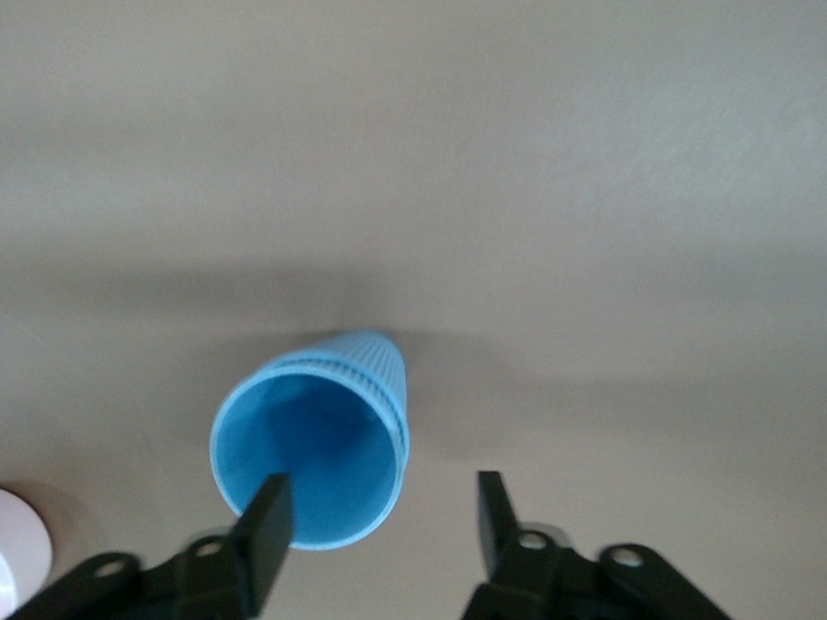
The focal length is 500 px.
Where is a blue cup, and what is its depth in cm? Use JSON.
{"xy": [317, 416], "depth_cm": 31.3}
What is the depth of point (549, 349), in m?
0.322
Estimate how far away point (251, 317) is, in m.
0.335
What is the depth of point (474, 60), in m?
0.292
